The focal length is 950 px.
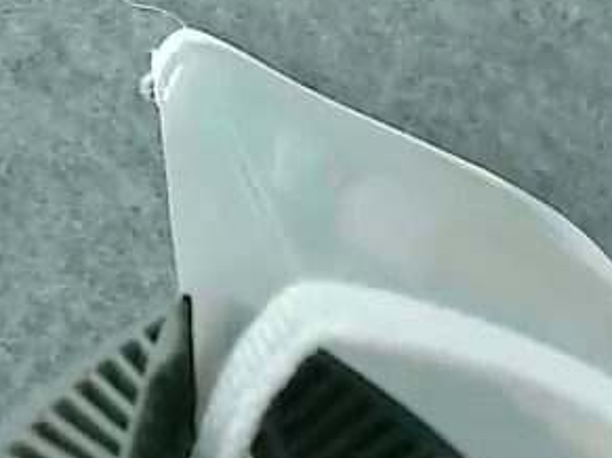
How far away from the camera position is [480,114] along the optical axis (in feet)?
1.14

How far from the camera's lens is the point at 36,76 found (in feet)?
0.99

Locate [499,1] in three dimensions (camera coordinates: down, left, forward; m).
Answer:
(-0.086, -0.073, 0.356)

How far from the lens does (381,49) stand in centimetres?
33.9

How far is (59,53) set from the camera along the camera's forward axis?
304 mm

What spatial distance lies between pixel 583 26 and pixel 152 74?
169 mm

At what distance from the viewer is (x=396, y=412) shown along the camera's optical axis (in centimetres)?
10.6

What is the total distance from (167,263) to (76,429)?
207mm

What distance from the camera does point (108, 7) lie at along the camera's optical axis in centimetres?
31.1

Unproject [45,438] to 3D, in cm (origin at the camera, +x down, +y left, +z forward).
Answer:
(2.2, 2.8, 10.0)

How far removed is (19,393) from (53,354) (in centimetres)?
1.5

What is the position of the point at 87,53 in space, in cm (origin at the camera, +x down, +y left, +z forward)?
(-5.7, 7.1, 30.7)

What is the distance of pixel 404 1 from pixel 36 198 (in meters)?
0.15

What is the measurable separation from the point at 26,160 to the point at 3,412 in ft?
0.26

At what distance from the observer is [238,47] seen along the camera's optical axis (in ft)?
1.06

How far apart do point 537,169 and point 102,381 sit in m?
0.27

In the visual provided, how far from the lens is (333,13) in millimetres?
335

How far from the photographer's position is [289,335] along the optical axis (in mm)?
116
